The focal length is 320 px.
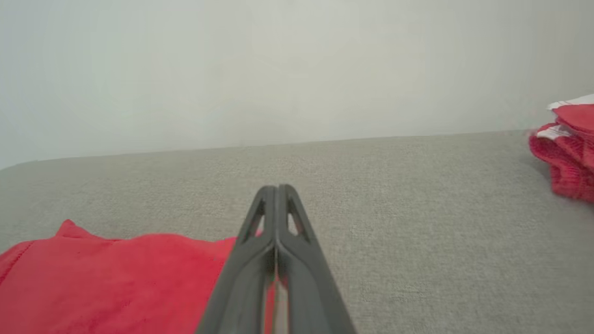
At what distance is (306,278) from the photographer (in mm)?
71

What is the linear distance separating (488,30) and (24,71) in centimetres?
87.6

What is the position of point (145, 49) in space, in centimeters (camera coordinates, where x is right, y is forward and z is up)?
(-27.8, 57.3, 21.7)

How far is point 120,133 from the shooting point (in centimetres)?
67.9

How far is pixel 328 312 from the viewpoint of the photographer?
0.063 meters

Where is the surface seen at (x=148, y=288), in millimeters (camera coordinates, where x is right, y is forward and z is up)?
(-93, 198, -76)

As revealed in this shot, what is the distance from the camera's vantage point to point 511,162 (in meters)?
0.328

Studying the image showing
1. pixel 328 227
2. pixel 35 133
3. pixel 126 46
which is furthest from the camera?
pixel 35 133

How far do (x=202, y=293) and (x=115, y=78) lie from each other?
0.576 metres

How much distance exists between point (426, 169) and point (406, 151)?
48 mm

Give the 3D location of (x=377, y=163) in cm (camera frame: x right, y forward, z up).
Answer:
(8.8, 35.5, 0.4)

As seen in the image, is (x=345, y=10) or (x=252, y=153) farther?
(x=345, y=10)

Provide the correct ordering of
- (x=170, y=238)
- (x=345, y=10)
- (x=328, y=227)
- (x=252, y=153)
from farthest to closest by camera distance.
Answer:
(x=345, y=10) → (x=252, y=153) → (x=328, y=227) → (x=170, y=238)

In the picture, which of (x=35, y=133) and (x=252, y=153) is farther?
(x=35, y=133)

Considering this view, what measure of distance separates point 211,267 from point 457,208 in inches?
7.96

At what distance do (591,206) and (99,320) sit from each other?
1.198 feet

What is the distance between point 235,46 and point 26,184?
38.3 centimetres

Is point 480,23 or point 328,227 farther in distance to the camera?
point 480,23

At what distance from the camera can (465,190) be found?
295mm

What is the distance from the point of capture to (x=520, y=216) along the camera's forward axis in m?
0.258

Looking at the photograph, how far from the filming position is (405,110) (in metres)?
0.560

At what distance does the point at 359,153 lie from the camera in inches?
14.98

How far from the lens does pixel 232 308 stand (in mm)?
64
